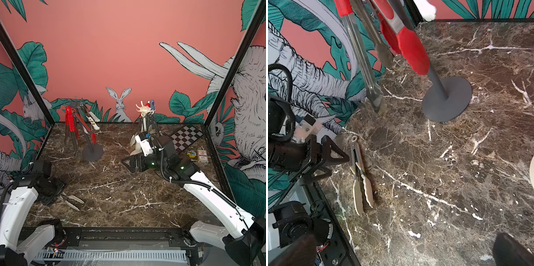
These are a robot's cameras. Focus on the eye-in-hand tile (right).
**Looking at the image, how far left or right of the fingertips is the dark grey rack at (447, 97)?
A) 0.12 m to the left
B) 0.12 m to the right**
B)

**how far forward along the gripper's pointing direction is the dark grey rack at (447, 97) relative to the finger tips
A) 2.72 m
B) 1.46 m
C) 0.79 m
D) 0.42 m**
D)

